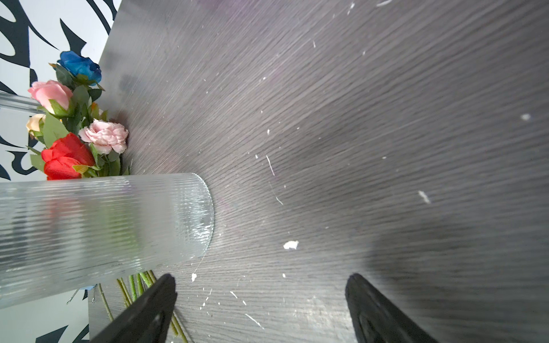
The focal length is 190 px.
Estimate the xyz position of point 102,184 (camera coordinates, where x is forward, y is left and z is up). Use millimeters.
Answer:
(148, 125, -8)

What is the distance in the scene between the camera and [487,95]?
7.9 cm

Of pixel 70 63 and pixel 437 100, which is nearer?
pixel 437 100

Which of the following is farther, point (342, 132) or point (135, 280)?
point (135, 280)

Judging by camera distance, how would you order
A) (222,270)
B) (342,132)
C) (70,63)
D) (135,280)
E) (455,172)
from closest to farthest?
(455,172)
(342,132)
(222,270)
(135,280)
(70,63)

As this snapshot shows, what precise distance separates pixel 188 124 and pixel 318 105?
6.29 inches

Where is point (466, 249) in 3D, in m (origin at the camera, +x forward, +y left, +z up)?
(0.082, -0.086, -0.031)

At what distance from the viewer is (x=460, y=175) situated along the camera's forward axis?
0.083m

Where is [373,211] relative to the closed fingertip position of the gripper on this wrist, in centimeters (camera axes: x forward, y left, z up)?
(0.9, -6.0, 3.1)

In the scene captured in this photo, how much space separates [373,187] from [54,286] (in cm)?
20.3

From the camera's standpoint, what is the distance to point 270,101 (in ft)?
0.490

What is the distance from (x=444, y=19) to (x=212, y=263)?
22.6 centimetres

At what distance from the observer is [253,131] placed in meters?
0.160

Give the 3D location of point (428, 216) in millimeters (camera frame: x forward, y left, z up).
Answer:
(90, -76, -19)

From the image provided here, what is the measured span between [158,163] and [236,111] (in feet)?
0.539

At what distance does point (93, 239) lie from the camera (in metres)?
0.130

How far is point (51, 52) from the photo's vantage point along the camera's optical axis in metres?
0.493

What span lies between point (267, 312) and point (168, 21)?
1.122ft

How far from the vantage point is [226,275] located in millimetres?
177

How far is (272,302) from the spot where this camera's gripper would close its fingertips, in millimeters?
65

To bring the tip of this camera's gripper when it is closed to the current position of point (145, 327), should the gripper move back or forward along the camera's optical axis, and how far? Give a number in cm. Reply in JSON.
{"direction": "back", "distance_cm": 2.4}

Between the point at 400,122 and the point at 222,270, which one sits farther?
the point at 222,270

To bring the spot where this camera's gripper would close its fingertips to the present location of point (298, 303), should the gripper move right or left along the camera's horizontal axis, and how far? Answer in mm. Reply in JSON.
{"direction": "right", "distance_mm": 24}

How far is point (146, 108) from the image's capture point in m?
0.305

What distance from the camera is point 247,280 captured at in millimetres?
161

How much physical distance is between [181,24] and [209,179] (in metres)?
0.189

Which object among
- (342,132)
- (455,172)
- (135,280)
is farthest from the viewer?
(135,280)
